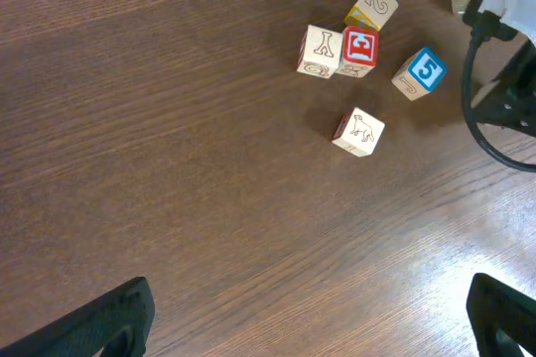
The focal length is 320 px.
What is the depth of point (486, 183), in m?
0.331
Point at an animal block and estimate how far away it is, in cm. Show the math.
Position in the image: (358, 131)
Edges: (349, 151), (368, 114)
Span in pixels = √((368 - 349)² + (151 - 114)²) = 42 px
True span ≈ 3.5 cm
Distance = focal length × true span / span in pixels = 320 × 3.5 / 42 = 26.7 cm
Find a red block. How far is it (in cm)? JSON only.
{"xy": [360, 53], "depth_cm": 27.0}
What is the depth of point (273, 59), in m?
0.284
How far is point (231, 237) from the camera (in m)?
0.273
